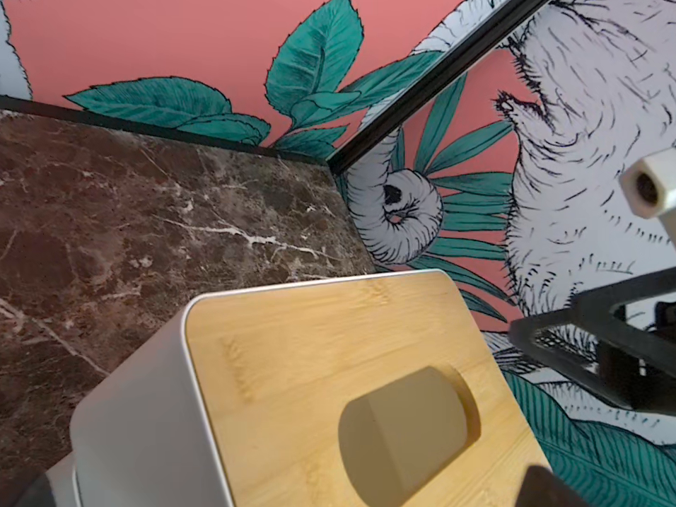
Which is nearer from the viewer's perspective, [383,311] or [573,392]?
[383,311]

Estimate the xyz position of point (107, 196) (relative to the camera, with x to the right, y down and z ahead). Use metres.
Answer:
(-0.252, -0.058, 0.486)

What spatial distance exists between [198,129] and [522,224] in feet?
1.701

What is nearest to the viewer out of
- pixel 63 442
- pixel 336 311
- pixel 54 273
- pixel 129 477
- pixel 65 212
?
pixel 129 477

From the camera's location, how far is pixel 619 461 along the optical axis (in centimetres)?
72.5

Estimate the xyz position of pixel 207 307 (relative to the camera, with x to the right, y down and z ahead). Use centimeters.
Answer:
(-4.3, 1.6, 15.1)

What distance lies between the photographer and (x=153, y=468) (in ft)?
0.483

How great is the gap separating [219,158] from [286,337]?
0.541m

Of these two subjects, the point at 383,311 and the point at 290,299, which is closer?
the point at 290,299

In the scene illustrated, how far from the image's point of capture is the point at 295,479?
145 mm

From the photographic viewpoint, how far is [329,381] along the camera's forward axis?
0.177 m

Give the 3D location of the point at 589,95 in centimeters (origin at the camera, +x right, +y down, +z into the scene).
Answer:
(35.6, -21.7, 72.6)

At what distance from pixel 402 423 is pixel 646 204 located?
0.665ft

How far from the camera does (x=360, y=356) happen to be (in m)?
0.198

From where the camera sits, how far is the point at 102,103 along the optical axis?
0.548 metres

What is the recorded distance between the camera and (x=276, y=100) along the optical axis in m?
0.713

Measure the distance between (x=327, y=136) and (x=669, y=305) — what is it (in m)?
0.688

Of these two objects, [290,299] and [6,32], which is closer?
[290,299]

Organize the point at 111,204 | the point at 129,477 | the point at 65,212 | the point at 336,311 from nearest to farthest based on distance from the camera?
the point at 129,477, the point at 336,311, the point at 65,212, the point at 111,204

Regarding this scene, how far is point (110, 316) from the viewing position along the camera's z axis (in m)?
0.428

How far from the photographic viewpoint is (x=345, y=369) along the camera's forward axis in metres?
0.188

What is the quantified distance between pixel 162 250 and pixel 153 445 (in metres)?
0.394

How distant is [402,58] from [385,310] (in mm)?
634
